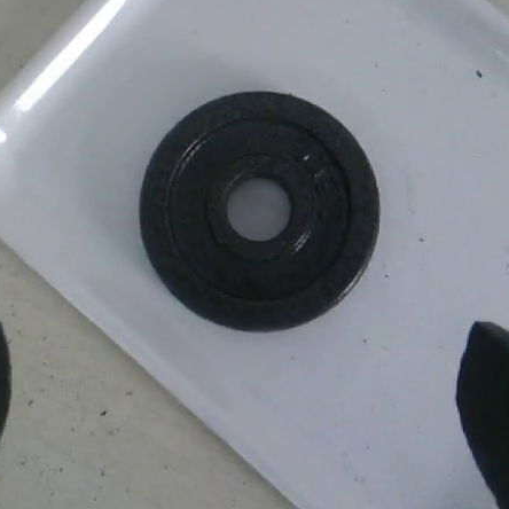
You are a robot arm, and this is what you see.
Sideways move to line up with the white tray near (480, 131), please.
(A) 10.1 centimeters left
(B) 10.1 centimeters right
B
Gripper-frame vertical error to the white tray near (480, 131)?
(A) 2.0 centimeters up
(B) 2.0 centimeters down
A
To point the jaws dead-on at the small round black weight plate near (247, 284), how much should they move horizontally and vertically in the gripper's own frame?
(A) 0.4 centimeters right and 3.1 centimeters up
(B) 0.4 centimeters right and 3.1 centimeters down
B
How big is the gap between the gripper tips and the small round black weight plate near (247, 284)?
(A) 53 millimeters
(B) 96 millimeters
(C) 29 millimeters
B
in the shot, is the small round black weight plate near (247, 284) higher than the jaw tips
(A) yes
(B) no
A
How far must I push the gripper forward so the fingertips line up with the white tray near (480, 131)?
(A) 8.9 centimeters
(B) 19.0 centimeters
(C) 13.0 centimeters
C
